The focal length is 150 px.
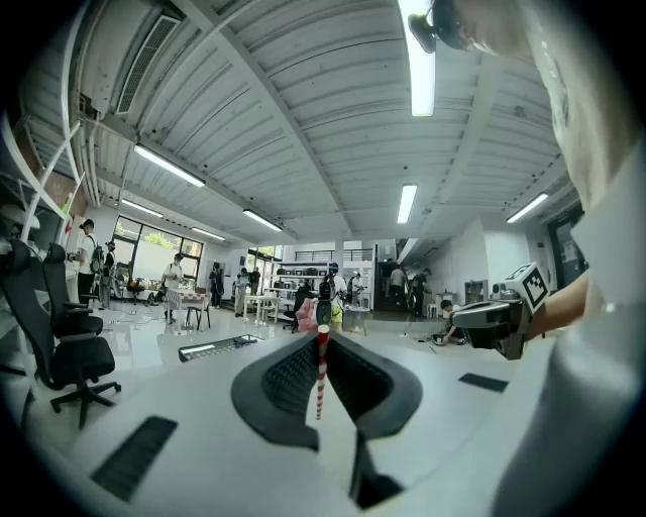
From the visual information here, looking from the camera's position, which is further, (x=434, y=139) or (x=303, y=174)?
(x=303, y=174)

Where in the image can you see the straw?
(320, 366)

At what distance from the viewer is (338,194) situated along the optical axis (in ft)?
9.21

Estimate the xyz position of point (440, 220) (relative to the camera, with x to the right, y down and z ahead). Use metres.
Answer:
(3.039, -0.958, 3.280)

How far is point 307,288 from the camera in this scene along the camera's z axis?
4138 mm

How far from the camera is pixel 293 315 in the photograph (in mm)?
3585

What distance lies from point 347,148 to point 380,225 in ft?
8.78

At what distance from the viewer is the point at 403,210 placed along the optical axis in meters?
2.38

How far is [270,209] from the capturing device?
3469 mm

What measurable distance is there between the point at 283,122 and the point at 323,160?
873mm

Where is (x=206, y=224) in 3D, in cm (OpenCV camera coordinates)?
(-348.0, -99.9, 388.1)

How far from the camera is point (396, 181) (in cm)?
228.2

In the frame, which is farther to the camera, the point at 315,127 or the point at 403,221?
the point at 403,221

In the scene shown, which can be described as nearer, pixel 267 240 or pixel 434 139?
pixel 434 139

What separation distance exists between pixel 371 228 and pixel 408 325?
2896 mm

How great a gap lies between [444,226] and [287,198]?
4215mm

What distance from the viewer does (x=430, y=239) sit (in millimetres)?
4598

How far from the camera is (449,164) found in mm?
1665
